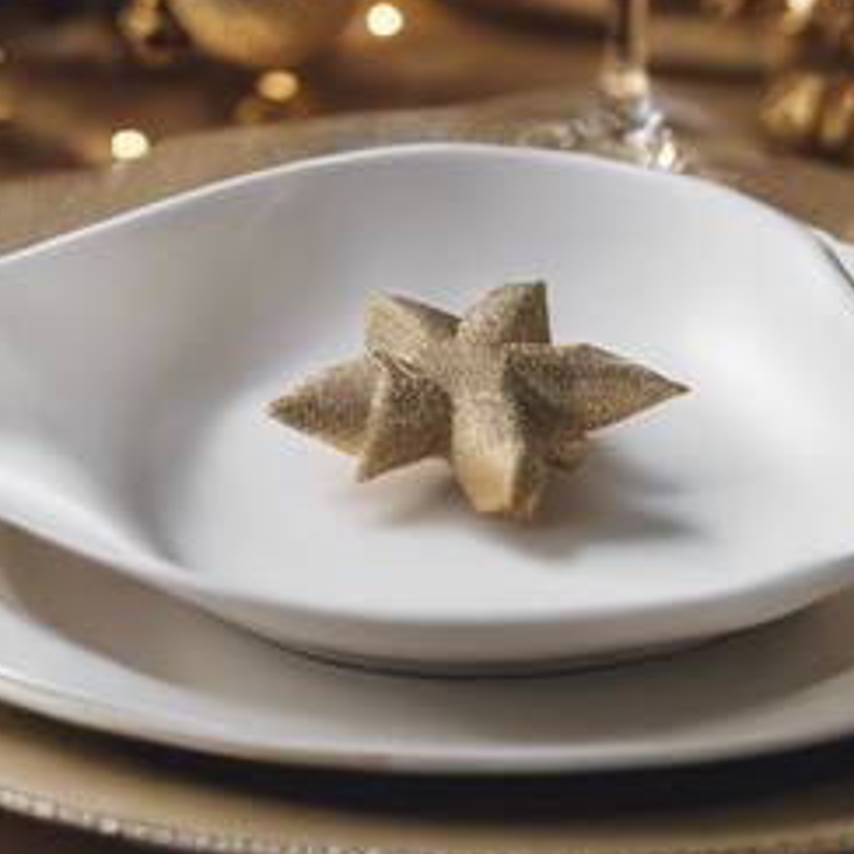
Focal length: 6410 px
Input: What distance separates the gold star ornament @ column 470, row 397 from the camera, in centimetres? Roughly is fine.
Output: 92 cm.
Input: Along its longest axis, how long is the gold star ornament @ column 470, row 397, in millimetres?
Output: 59 mm.
